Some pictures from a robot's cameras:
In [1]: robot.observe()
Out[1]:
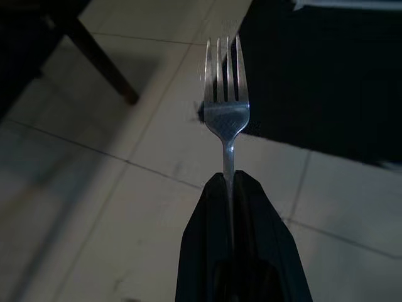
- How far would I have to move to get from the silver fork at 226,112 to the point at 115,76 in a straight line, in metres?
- 0.835 metres.
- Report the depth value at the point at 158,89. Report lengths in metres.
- 0.955 metres.
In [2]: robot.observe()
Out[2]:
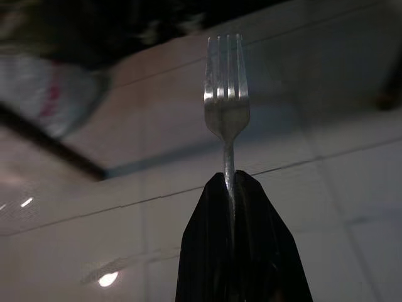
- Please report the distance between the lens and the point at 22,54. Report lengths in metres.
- 0.950 metres.
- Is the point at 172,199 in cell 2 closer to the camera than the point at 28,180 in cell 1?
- Yes.
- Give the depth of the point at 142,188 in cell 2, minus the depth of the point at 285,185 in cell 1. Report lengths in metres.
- 0.161 metres.
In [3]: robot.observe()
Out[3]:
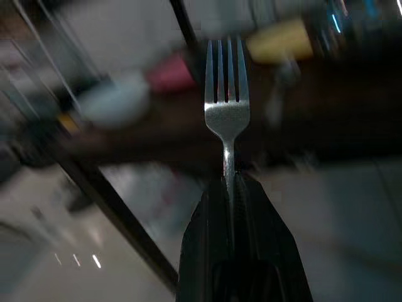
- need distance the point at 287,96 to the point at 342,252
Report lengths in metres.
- 0.714 metres.
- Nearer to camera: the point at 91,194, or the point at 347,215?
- The point at 91,194.
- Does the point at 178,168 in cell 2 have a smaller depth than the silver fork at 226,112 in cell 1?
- No.
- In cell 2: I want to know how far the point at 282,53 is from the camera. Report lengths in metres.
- 0.950 metres.
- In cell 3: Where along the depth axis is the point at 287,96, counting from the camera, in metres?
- 0.368 metres.
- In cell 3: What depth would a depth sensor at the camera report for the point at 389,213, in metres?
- 0.876 metres.
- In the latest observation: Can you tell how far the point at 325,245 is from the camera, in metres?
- 0.866 metres.
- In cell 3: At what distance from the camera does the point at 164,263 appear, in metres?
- 0.846 metres.
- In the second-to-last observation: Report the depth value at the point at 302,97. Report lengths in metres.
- 0.856 metres.
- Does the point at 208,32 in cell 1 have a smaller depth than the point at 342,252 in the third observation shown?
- No.
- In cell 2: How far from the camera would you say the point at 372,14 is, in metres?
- 0.914 metres.
